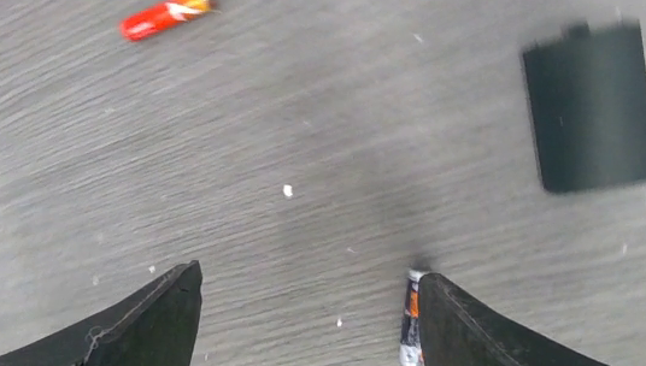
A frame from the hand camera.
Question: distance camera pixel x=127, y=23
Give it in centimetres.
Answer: 23.2

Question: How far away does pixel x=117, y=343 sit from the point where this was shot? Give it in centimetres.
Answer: 8.8

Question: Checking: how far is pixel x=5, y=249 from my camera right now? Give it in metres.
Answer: 0.272

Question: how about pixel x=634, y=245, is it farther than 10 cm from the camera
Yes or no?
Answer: yes

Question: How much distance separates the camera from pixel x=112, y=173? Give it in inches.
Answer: 9.9

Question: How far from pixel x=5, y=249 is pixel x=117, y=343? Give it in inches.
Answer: 9.0

